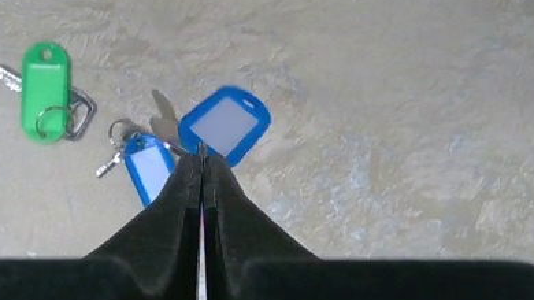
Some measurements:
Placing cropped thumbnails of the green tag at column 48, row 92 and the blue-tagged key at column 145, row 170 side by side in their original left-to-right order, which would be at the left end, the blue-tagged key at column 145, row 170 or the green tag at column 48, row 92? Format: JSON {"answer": "the green tag"}
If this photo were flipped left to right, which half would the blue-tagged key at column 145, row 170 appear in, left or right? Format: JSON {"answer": "right"}
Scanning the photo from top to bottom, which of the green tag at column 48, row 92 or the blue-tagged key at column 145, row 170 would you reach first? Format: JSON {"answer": "the green tag"}
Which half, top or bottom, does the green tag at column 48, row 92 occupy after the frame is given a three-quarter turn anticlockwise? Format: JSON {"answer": "top"}
